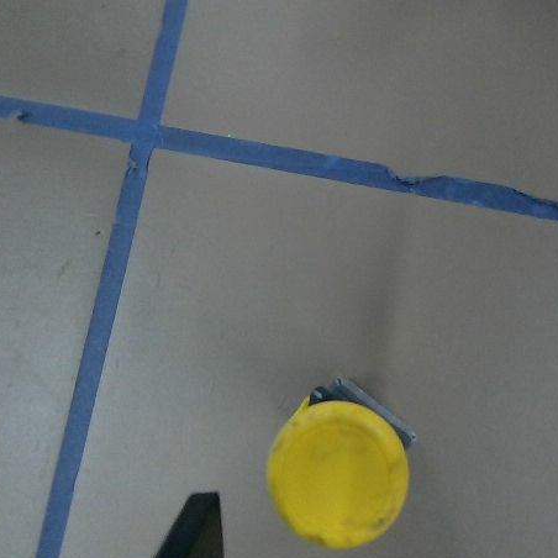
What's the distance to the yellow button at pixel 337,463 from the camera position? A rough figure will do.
approx. 17cm

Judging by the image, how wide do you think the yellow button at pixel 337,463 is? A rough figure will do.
approx. 4cm

